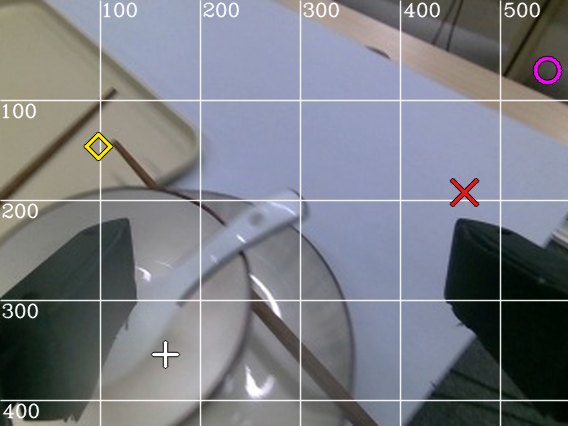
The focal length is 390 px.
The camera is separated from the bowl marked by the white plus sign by 18.3 cm.
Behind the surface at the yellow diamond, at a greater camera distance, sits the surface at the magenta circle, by 91.9 cm.
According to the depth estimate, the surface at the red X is 29.8 cm from the camera.
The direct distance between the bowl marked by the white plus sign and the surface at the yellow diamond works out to 18.9 cm.
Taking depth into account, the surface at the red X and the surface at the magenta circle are 120.3 cm apart.
